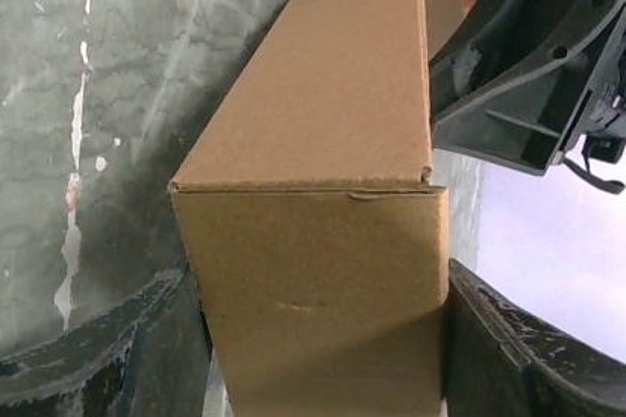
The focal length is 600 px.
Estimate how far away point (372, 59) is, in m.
0.17
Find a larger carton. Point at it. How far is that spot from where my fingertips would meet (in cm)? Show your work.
Where the fingertips would meet: at (339, 273), depth ≈ 14.9 cm
Larger carton: at (311, 213), depth ≈ 11.0 cm
Forward = object depth − fingertip depth = 11.0 − 14.9 = -3.9 cm
Right of the fingertips ≈ -0.6 cm
Down from the fingertips ≈ -1.6 cm
Distance = √(forward² + right² + down²) = √((-3.9)² + (-0.6)² + (-1.6)²) = 4.3 cm
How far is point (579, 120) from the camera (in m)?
0.32
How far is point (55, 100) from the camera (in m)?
0.15
